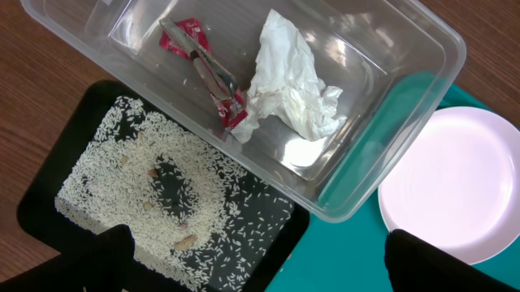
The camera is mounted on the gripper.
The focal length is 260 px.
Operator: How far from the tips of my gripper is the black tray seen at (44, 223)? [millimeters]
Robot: 322
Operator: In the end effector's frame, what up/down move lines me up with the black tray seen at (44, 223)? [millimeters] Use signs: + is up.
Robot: -137
